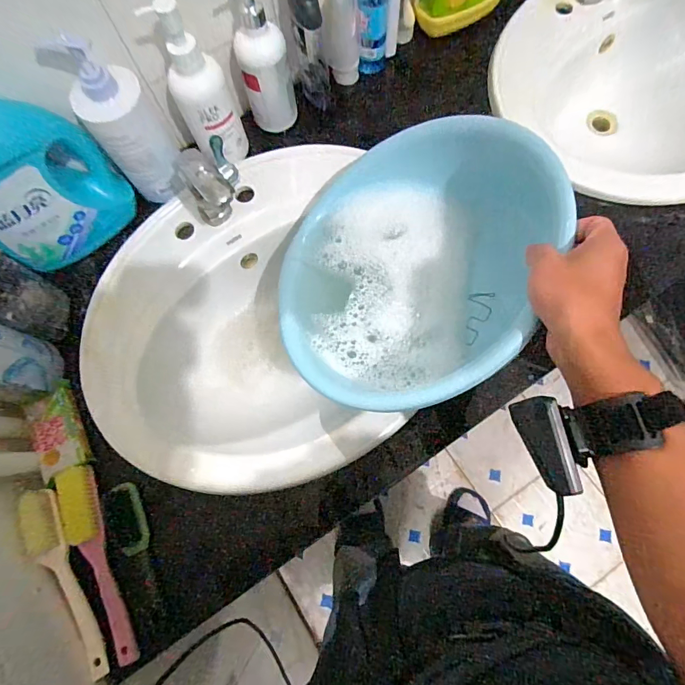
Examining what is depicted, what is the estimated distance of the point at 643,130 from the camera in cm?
76.9

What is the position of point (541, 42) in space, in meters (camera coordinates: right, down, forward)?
(0.310, -0.466, 0.655)

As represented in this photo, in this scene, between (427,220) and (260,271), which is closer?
(427,220)

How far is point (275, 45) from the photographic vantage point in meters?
0.55

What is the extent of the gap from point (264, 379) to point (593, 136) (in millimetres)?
774

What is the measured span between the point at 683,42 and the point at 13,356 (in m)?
1.09

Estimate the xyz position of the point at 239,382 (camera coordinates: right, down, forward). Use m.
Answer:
(-0.157, 0.060, 0.642)

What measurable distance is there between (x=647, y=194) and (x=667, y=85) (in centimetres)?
21.7

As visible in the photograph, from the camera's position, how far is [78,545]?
1.605ft

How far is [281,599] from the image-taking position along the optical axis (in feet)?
3.44

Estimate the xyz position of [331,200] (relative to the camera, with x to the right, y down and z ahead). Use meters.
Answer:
(-0.014, -0.187, 0.558)

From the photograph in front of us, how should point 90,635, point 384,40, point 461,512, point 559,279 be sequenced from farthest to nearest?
1. point 461,512
2. point 384,40
3. point 90,635
4. point 559,279

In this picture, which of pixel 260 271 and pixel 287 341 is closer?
pixel 287 341

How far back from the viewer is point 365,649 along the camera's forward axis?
0.42 meters

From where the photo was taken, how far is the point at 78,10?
0.45 metres

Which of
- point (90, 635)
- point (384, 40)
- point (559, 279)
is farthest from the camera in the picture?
point (384, 40)

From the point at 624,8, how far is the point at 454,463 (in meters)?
1.06

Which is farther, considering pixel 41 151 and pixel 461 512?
pixel 461 512

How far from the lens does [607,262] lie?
31.5 centimetres

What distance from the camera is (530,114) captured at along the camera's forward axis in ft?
2.10

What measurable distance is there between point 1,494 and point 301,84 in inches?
26.22

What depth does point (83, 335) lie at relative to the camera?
0.55 metres

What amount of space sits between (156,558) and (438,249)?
51.0 centimetres
